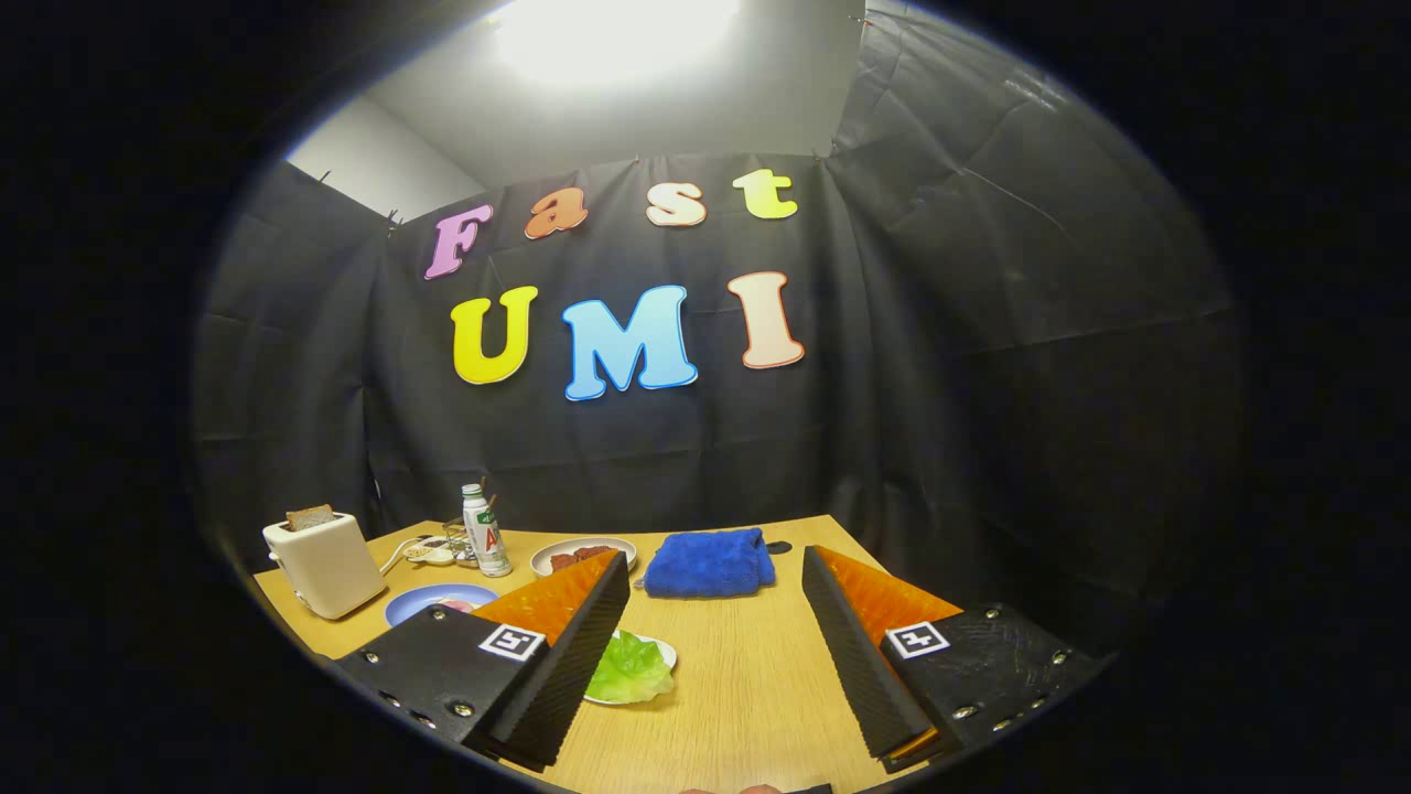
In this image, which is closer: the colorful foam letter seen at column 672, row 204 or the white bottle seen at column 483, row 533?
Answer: The white bottle.
